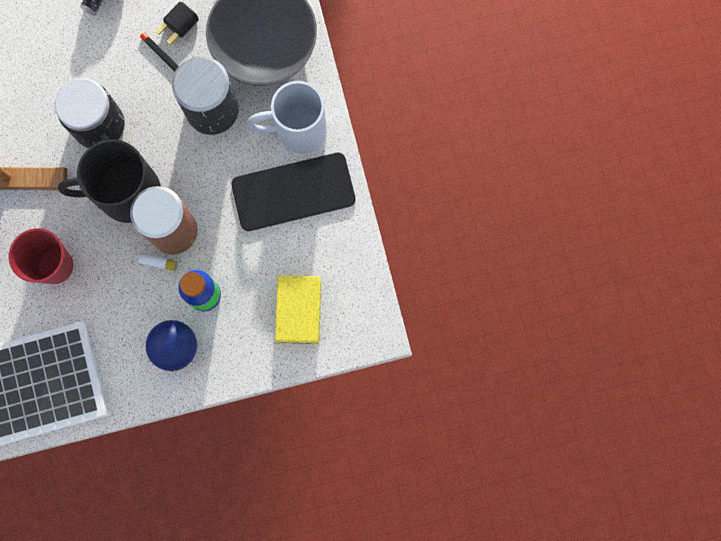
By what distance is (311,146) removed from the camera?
1395 millimetres

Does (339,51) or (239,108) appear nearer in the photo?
(239,108)

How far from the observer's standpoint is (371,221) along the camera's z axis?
139.8cm

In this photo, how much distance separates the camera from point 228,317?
1.377m

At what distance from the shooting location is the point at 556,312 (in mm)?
2317

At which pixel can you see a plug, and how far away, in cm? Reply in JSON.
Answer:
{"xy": [179, 21], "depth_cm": 142.2}

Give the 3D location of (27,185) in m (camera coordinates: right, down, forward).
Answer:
(-0.454, -0.116, 1.397)

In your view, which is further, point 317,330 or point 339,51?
point 339,51

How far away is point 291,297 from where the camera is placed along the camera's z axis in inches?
53.39

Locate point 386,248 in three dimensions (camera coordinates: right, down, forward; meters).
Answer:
(0.059, -0.051, 2.344)

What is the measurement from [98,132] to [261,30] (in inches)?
10.73

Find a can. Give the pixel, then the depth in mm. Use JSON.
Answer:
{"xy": [164, 220], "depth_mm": 1275}

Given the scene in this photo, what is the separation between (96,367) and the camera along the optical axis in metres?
1.363

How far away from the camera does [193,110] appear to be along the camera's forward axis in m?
1.314

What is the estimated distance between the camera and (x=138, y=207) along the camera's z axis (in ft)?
4.192

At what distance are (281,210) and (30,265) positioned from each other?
0.341 meters

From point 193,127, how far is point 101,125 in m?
0.129

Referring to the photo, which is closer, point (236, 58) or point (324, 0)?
point (236, 58)

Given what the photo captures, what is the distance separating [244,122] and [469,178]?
3.390 ft
